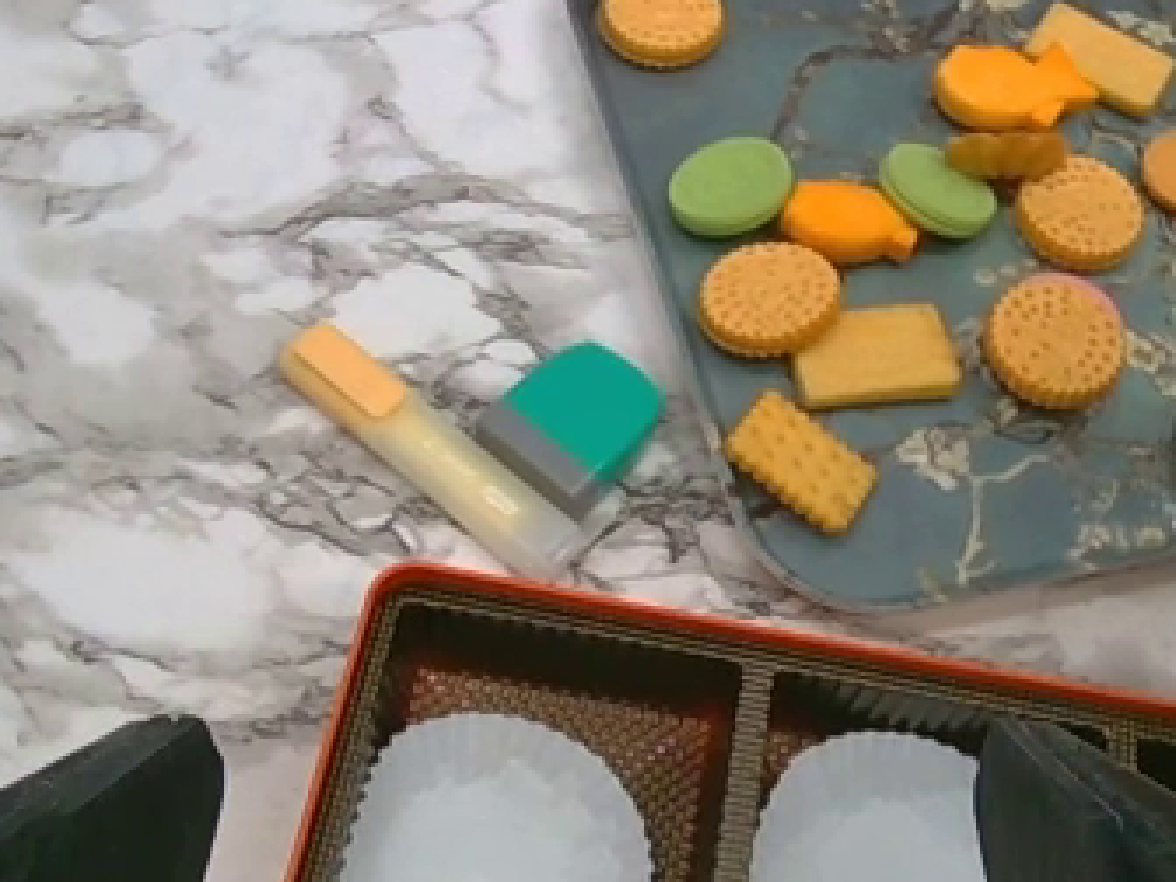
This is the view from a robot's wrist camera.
Sorting detections by x descending, would the round orange cookie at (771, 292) come before or after an object sitting exactly at the image centre?
before
To tow the round orange cookie closer to the centre of the photo, which side of it should the rope be tied to, right or left?
left
